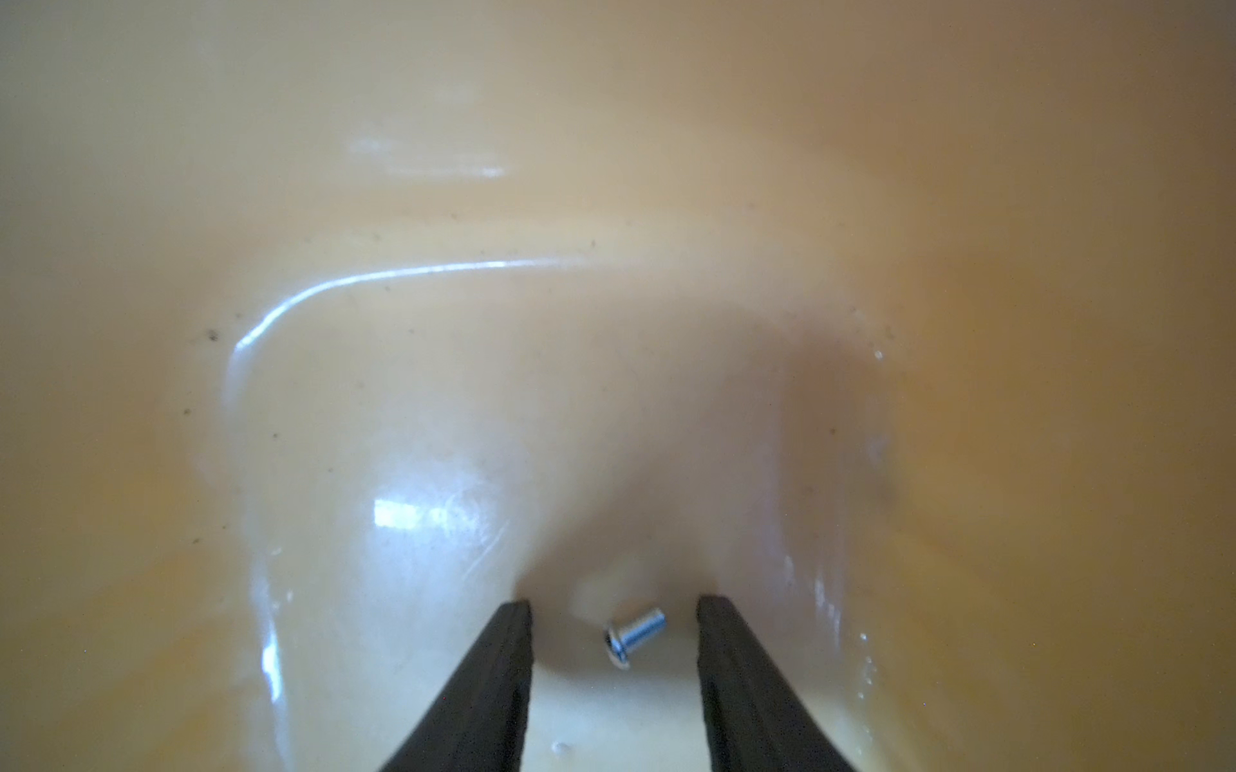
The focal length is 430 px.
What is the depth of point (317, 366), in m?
0.092
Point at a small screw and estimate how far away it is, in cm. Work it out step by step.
Location: (624, 639)
Opposite edges: (609, 656), (651, 608)
Apparent size = √((651 − 609)² + (656 − 608)²) = 64 px
Actual size ≈ 1.4 cm
Depth = focal length × actual size ÷ apparent size = 430 × 1.4 ÷ 64 = 9.4 cm
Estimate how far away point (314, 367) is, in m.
0.092
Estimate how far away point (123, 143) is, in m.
0.083
